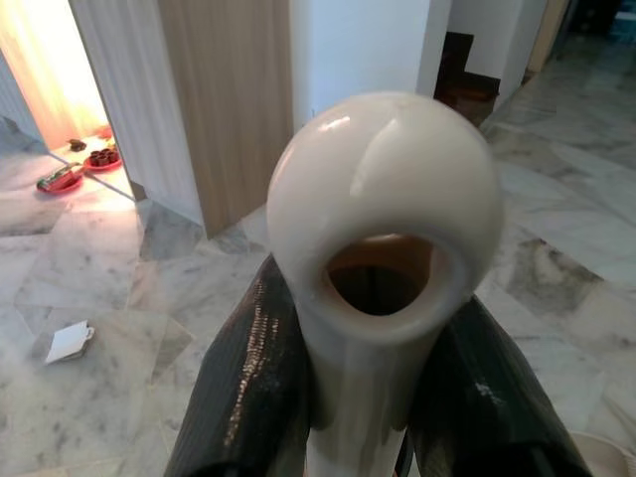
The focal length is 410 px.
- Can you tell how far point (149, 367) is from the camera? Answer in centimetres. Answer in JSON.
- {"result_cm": 93.4}
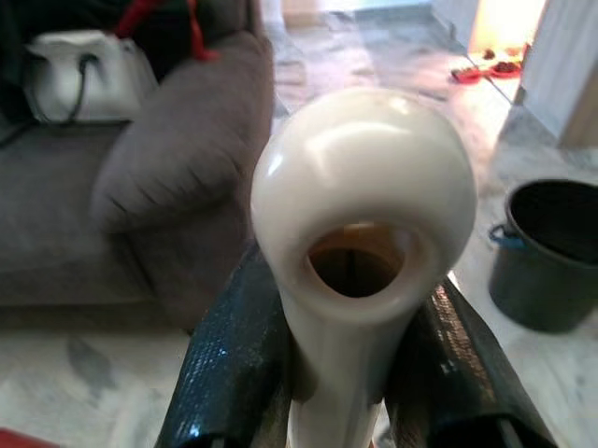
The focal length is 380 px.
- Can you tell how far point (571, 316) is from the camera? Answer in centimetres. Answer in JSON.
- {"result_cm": 82.6}
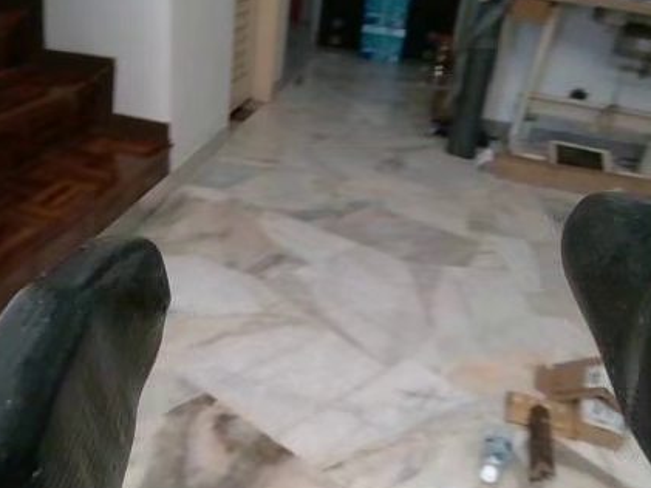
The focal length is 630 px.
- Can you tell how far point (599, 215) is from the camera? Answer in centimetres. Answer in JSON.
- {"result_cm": 9.4}
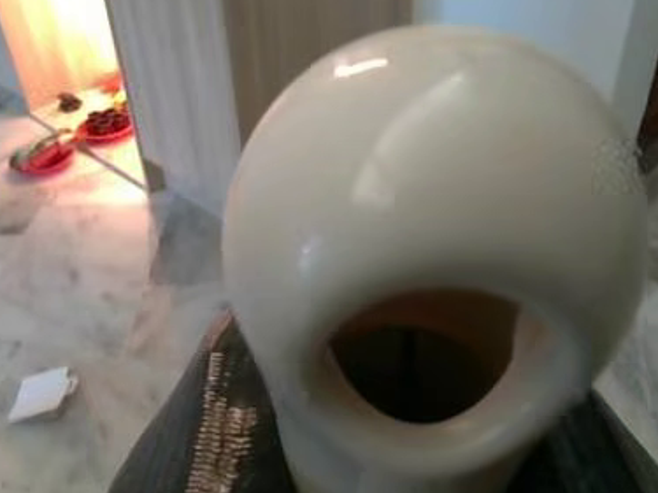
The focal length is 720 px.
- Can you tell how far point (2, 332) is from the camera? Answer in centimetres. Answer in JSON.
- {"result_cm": 124.5}
